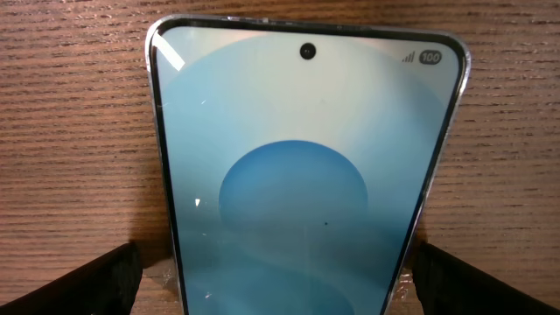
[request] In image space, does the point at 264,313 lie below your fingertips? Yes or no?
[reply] Yes
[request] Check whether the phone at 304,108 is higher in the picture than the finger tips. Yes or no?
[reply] Yes
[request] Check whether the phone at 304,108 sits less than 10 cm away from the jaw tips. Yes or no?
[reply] Yes
